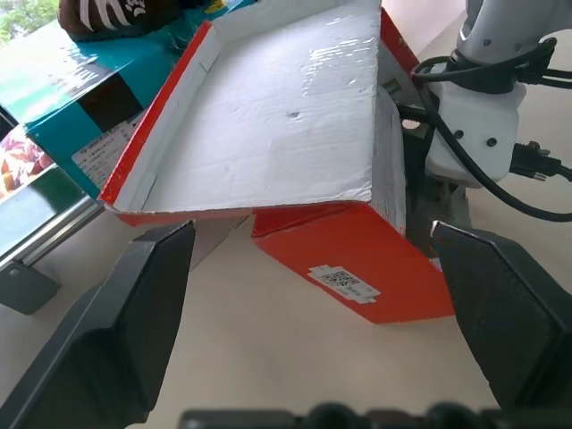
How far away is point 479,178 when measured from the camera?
0.207 meters

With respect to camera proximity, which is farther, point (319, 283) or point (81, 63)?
point (81, 63)

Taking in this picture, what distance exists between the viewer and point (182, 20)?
352mm

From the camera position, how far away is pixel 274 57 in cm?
27.3

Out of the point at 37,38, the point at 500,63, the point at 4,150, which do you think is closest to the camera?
the point at 500,63

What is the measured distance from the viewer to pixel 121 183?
0.702ft

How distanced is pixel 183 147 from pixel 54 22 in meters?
0.338

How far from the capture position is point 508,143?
20.8 centimetres

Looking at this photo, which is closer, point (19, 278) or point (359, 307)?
point (359, 307)

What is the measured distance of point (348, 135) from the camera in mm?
192

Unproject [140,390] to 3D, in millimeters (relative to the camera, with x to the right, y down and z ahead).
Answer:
(-30, 36, 71)

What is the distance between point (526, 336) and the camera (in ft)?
0.208

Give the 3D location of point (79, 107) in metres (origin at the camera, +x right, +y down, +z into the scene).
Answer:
(-0.177, -0.092, 0.297)

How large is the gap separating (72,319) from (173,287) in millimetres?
23

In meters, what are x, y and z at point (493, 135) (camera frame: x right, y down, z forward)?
(0.125, -0.048, 0.210)

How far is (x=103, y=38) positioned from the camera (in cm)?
35.8

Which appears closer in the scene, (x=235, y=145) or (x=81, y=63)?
(x=235, y=145)

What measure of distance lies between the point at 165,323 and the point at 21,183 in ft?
1.578

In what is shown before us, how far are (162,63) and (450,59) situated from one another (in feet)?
0.805

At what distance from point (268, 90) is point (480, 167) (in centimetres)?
14.9

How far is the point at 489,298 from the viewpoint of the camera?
0.074 meters

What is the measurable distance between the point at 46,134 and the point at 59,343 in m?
0.290

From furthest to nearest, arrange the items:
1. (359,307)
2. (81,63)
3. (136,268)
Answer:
(81,63)
(359,307)
(136,268)
